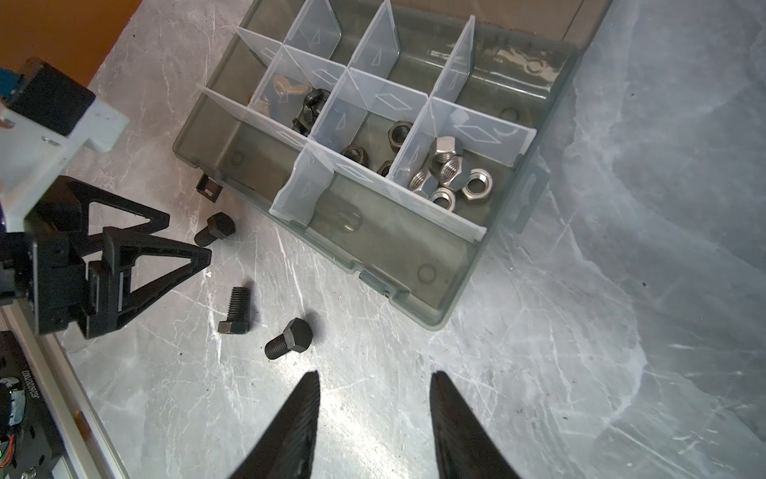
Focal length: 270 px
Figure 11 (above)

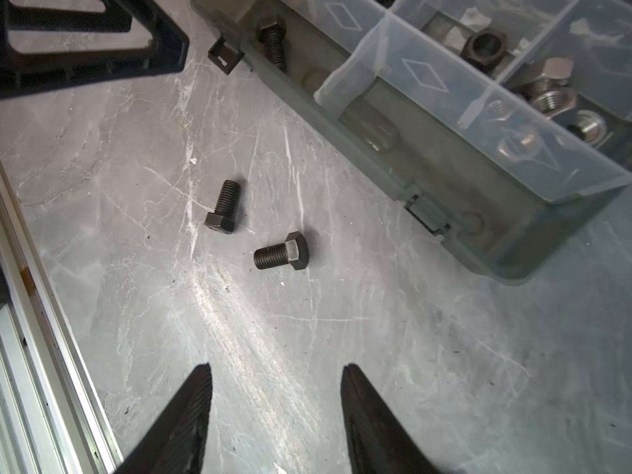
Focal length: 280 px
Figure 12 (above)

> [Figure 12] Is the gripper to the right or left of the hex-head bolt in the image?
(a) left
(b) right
b
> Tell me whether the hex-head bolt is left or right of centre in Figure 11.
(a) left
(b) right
a
